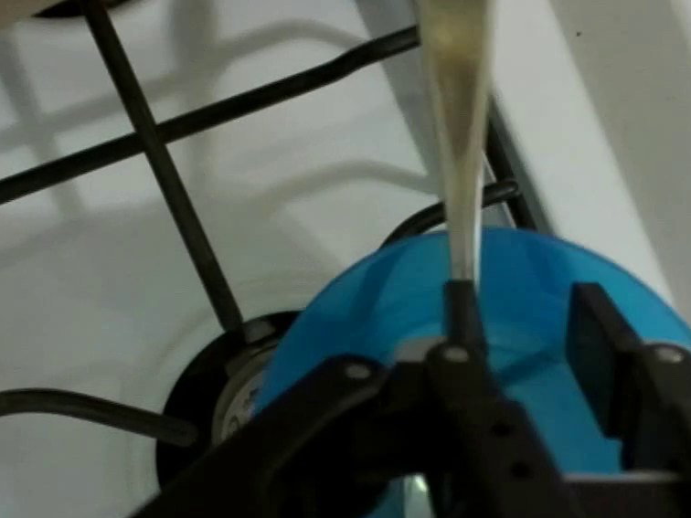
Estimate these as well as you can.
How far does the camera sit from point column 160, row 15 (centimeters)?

26

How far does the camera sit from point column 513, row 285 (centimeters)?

17

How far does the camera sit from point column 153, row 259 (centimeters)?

26

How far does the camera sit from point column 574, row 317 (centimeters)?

16

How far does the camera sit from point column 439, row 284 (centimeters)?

17

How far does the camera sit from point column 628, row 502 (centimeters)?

9

